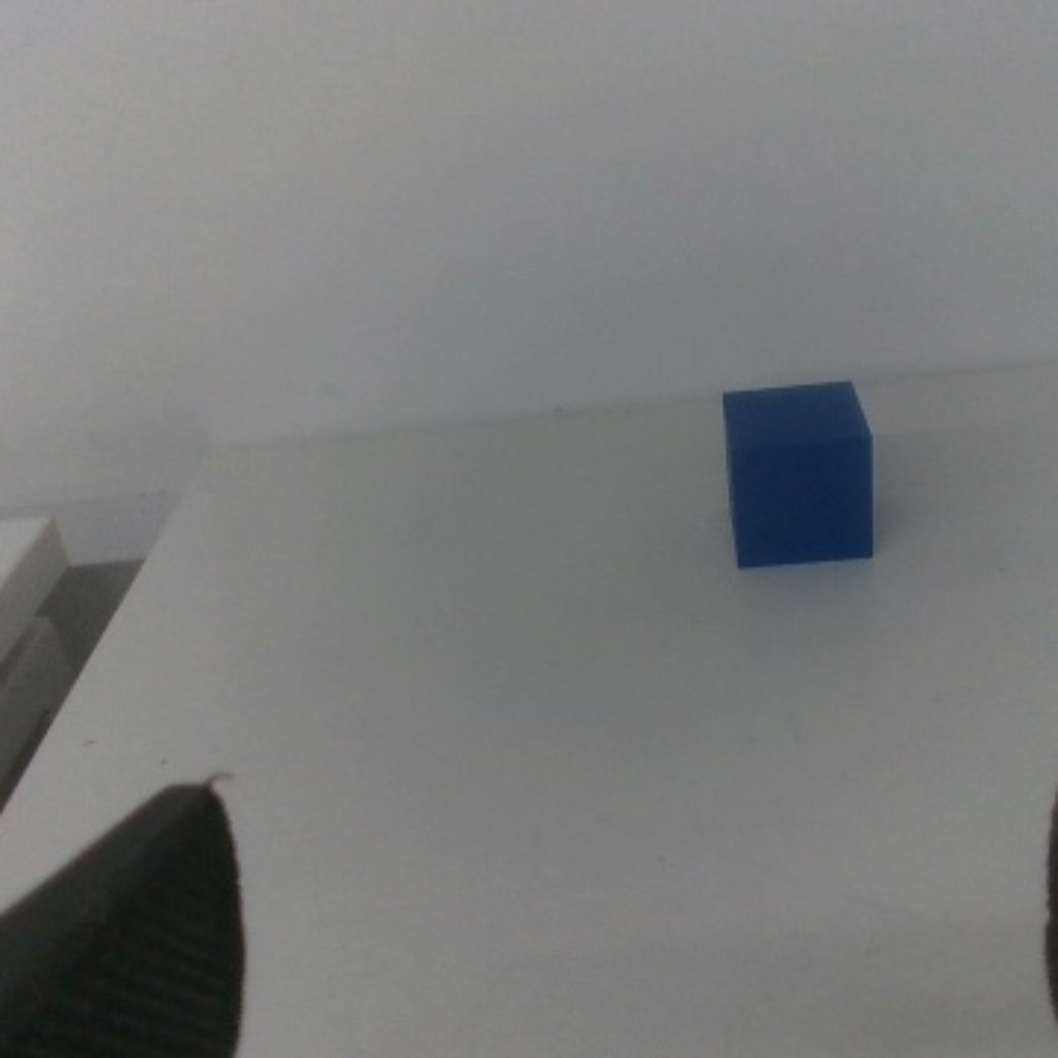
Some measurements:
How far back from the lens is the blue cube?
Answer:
approximately 481 millimetres
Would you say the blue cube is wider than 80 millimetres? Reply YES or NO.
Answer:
NO
